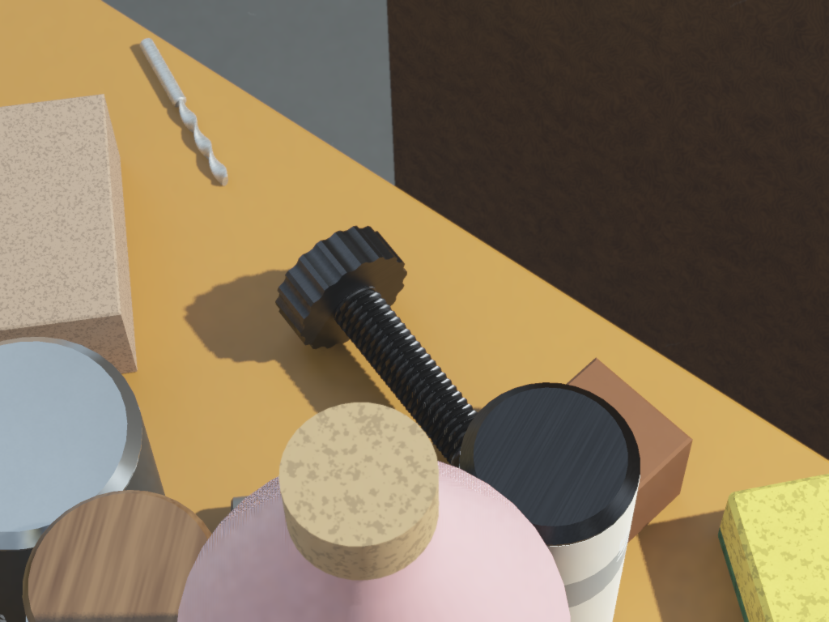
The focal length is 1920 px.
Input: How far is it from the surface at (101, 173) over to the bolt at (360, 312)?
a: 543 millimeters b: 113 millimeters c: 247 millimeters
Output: b: 113 millimeters
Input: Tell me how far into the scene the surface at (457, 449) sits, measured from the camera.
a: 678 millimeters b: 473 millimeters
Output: a: 678 millimeters
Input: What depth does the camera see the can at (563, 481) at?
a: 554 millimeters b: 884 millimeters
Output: a: 554 millimeters
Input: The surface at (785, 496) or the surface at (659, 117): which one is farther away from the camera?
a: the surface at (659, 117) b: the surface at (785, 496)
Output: a: the surface at (659, 117)
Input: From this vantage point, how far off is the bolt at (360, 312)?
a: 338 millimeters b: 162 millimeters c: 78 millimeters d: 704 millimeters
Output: d: 704 millimeters
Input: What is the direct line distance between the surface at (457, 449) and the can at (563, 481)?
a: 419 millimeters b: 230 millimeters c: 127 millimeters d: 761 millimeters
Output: c: 127 millimeters
